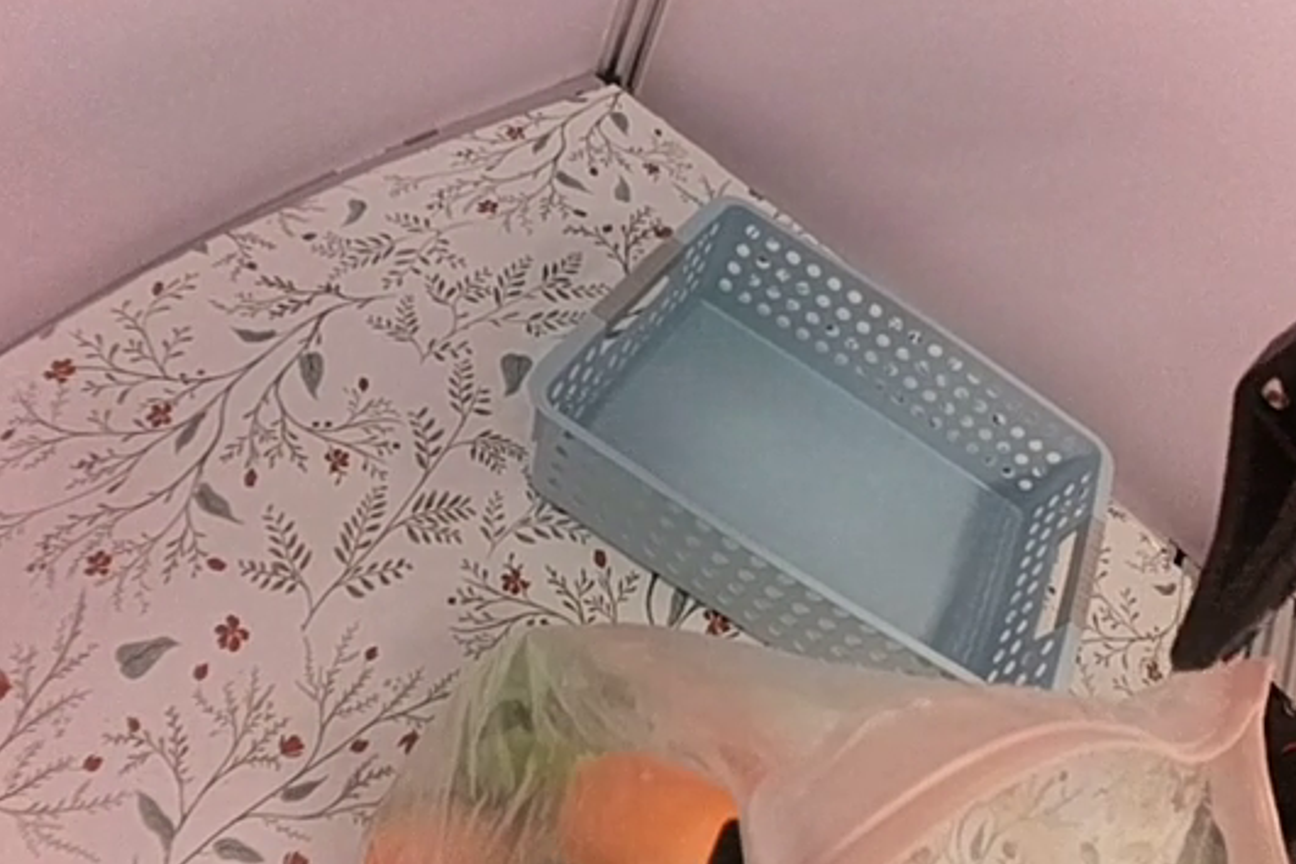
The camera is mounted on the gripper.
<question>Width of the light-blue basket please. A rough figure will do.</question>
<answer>12 inches</answer>
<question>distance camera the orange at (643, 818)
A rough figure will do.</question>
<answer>9 inches</answer>
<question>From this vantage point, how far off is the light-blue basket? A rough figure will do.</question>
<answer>20 inches</answer>
